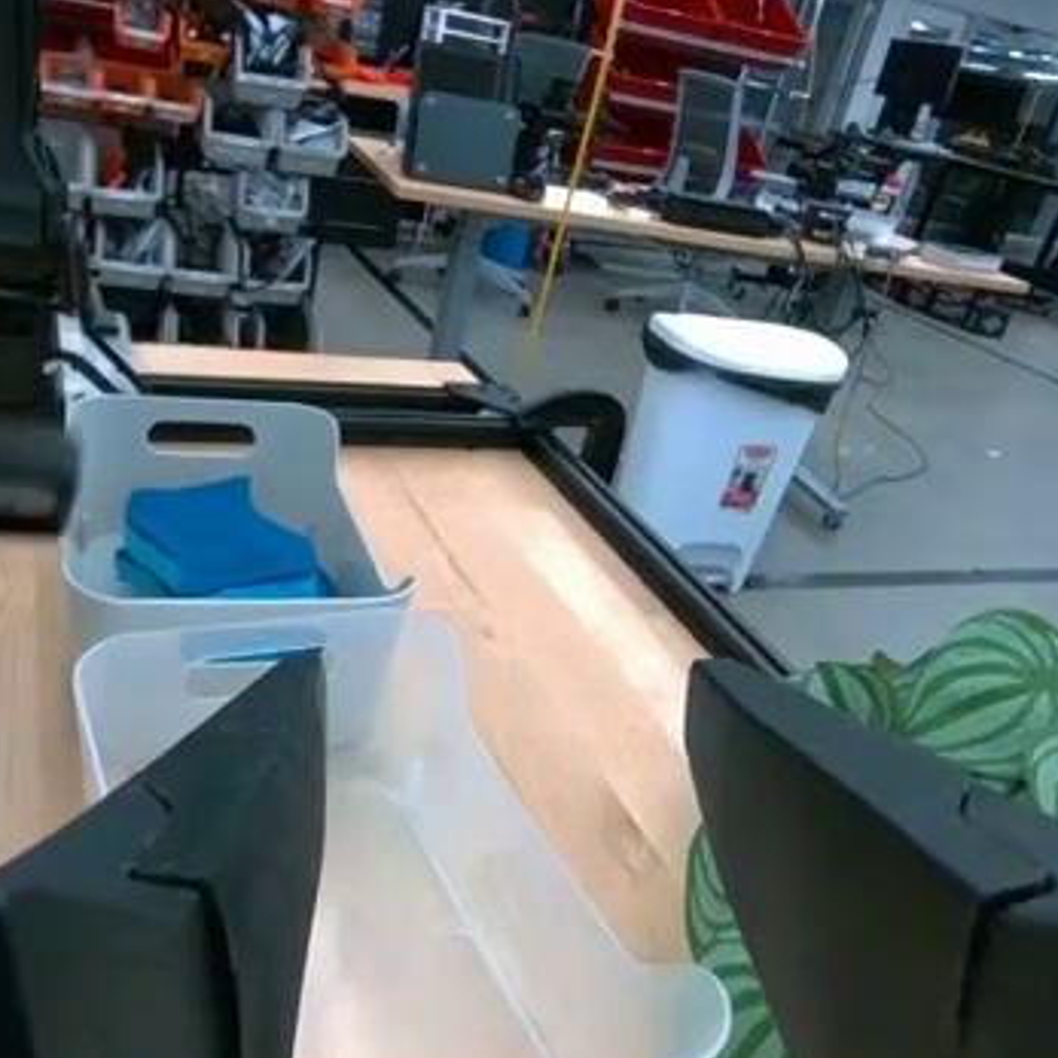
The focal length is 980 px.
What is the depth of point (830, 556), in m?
2.737
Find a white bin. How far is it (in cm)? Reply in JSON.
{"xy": [739, 382], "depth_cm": 205.4}
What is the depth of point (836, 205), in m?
2.667
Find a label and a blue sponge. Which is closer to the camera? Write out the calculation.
Label: at (760, 452), depth ≈ 218.9 cm
Blue sponge: at (211, 550), depth ≈ 46.6 cm
Depths: 46.6 < 218.9
Closer to the camera: blue sponge
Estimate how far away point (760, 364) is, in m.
2.063
